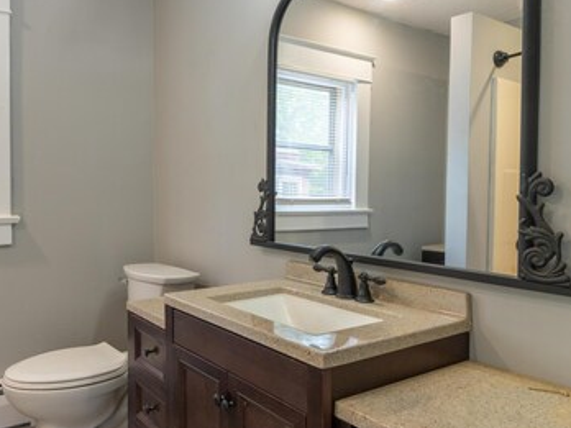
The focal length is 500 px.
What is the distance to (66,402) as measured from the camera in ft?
5.90

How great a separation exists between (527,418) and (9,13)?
2360 mm

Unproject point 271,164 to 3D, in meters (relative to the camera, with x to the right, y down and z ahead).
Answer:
(-0.06, -0.19, 1.88)

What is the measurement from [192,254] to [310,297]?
87cm

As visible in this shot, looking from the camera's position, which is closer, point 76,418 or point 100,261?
point 76,418

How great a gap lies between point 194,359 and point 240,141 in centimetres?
96

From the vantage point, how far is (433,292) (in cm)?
143

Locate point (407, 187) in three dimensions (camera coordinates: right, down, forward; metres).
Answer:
(0.35, -0.08, 1.55)

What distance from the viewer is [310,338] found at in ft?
3.79

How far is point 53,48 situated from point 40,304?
1.24 meters

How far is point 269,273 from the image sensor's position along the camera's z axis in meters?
1.93

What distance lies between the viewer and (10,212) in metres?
2.12

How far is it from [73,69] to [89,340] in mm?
1357

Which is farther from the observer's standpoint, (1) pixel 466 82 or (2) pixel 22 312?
(2) pixel 22 312

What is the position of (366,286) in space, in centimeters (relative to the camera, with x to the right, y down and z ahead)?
(23, 21, 154)

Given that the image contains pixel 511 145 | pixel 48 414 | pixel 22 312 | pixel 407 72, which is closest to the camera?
pixel 511 145

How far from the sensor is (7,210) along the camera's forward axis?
6.90ft

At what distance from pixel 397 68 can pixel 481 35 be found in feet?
0.85

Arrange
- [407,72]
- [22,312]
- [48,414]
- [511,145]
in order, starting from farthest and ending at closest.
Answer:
[22,312]
[48,414]
[407,72]
[511,145]

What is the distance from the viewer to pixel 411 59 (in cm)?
151

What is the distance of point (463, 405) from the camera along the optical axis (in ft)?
3.58

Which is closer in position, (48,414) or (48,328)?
(48,414)

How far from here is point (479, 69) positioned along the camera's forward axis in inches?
53.3
